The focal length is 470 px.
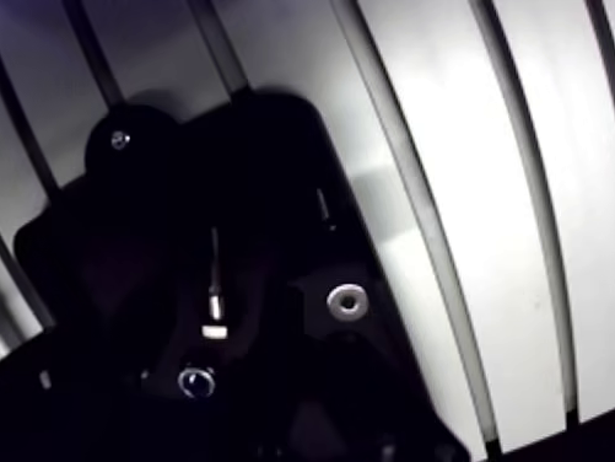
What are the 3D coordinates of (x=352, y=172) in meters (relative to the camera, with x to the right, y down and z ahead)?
(0.018, -0.023, 0.184)

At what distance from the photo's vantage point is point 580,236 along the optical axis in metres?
0.186

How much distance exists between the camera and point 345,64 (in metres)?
0.169

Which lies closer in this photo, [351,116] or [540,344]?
[351,116]

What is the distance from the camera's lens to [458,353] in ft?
0.691

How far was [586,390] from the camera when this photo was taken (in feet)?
0.707

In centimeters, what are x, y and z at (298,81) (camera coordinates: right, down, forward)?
(-0.3, -5.7, 17.2)

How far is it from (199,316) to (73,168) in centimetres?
8.7

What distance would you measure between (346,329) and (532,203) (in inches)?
3.85

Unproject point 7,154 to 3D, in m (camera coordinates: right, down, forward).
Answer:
(-0.142, -0.038, 0.189)

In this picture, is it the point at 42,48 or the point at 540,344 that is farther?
the point at 540,344

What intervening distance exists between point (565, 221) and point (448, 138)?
66 millimetres

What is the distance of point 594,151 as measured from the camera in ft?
0.565

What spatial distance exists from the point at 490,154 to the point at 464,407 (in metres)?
0.131

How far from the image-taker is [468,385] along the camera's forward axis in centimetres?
21.8

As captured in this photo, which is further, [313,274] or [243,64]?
[313,274]

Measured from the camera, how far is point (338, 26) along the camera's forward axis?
0.164 metres

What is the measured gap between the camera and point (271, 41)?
167 mm

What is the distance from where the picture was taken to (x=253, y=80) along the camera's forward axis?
0.173 meters

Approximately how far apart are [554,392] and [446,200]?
0.422 feet

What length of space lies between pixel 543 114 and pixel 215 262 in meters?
0.146
